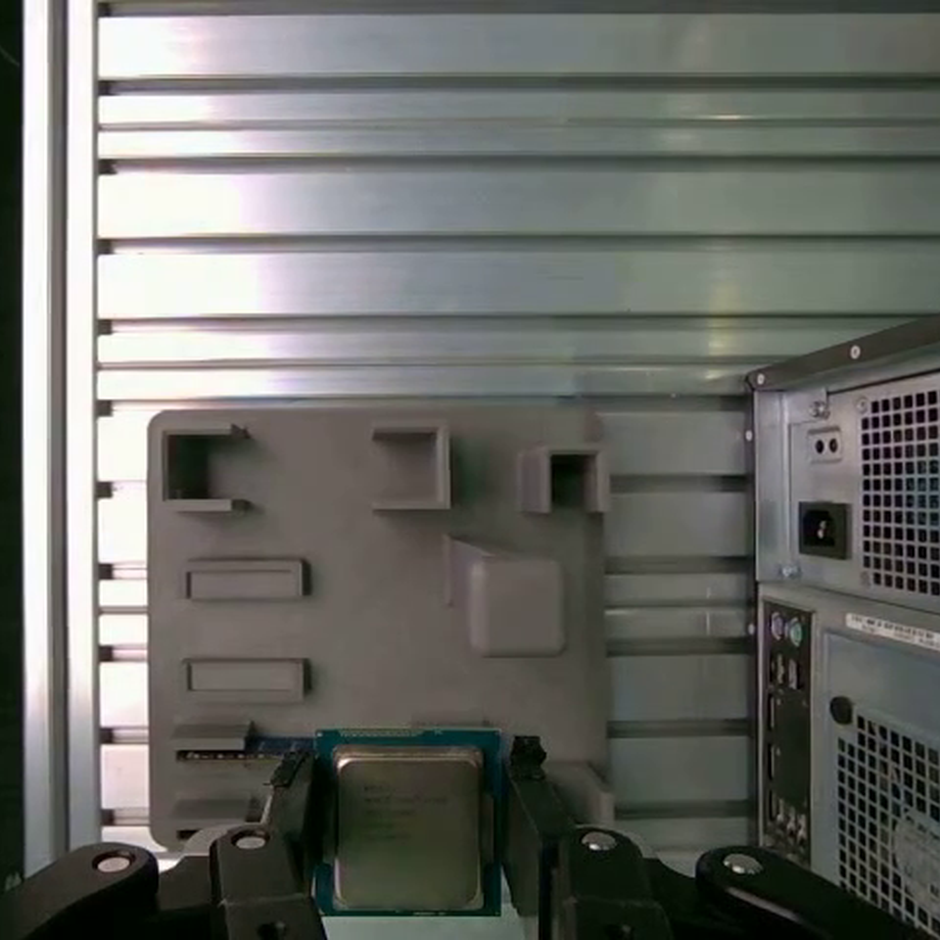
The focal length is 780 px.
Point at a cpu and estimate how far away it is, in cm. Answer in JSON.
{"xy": [410, 831], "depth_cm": 15.7}
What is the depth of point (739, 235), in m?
0.381
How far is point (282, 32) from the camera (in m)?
0.383
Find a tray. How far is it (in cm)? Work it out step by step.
Pixel: (365, 531)
Endpoints: (148, 622), (601, 616)
Apparent size = sqrt((601 - 148)^2 + (622 - 616)^2) = 453 px
Physical size ≈ 21.7 cm
Depth = focal length * physical size / apparent size = 780 * 21.7 / 453 = 37.4 cm
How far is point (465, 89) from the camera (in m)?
0.383
